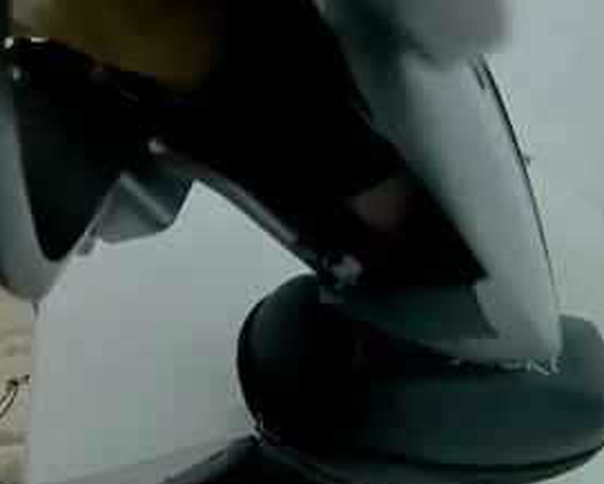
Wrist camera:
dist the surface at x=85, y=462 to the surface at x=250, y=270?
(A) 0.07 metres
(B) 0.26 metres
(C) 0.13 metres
C
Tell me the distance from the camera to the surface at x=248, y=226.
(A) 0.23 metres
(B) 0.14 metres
A
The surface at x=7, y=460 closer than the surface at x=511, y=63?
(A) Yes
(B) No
B
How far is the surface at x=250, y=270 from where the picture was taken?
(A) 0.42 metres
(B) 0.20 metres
B
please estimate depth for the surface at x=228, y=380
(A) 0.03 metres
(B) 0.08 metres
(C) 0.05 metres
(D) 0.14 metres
D
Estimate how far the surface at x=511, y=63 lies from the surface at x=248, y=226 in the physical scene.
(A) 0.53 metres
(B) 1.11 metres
A
